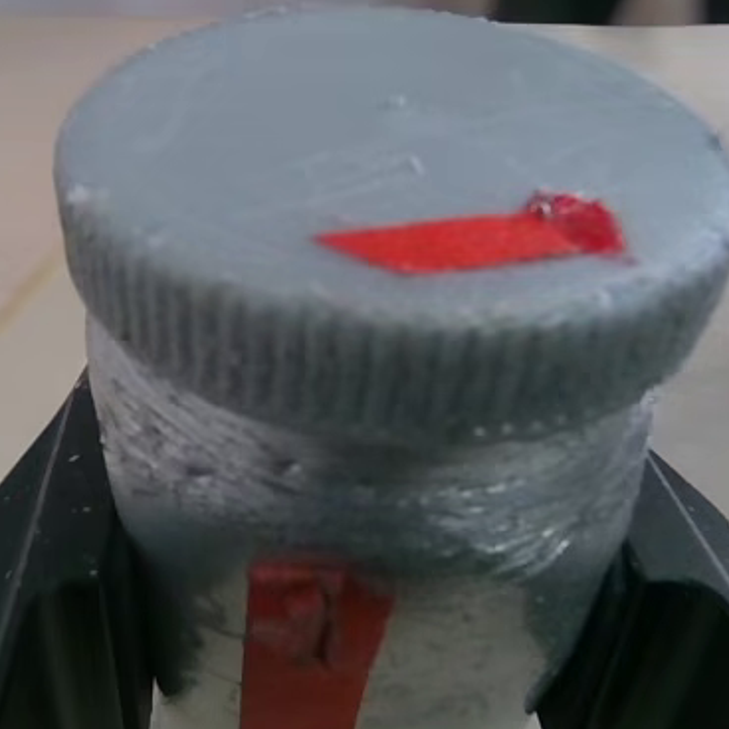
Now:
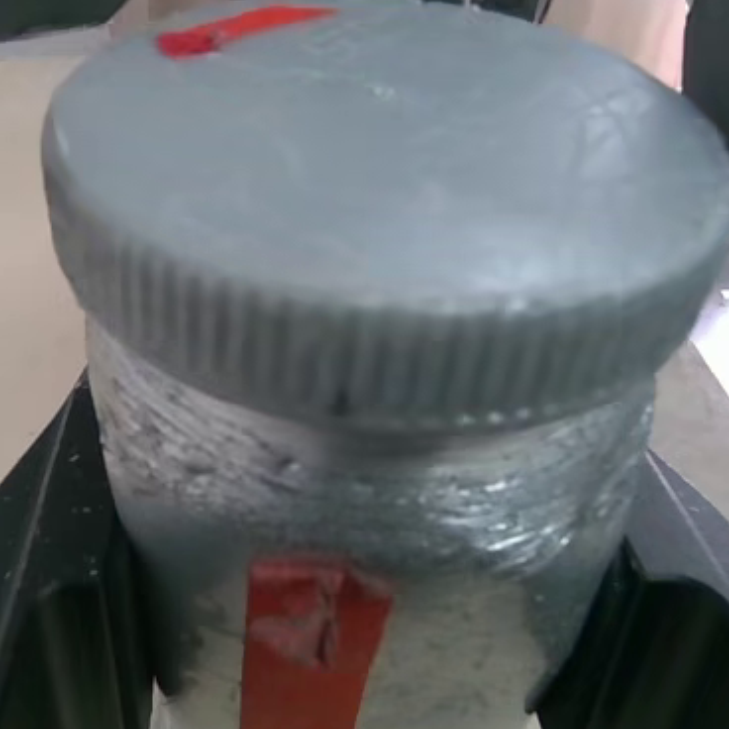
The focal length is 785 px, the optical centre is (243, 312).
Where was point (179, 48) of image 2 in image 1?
moved
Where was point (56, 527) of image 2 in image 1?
on the gripper
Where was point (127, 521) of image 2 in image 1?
on the gripper
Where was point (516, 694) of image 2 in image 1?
on the gripper
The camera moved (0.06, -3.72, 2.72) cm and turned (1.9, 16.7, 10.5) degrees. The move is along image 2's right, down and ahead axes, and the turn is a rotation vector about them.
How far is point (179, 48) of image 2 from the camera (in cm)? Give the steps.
In image 1: it moved, so can't triangulate
Depth ≈ 6.1 cm
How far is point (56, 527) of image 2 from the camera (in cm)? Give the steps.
In image 1: it moves with the camera, so can't triangulate
Depth ≈ 6.3 cm
